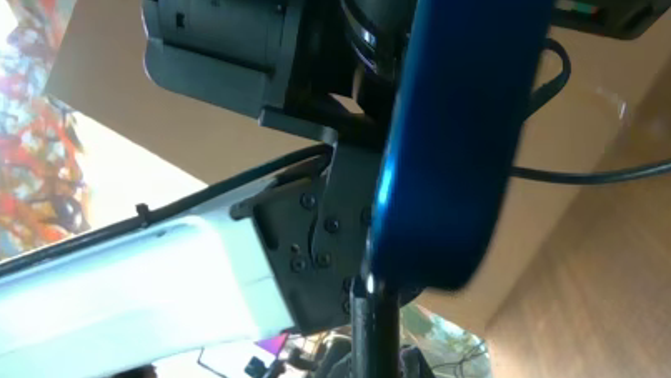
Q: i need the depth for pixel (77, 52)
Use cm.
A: 84.8 cm.
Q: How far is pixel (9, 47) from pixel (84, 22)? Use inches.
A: 91.4 in.
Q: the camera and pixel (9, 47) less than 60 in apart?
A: No.
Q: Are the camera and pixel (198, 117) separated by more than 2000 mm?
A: No.
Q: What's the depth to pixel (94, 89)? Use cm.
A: 85.1 cm.
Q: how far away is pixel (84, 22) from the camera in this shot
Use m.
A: 0.836 m.
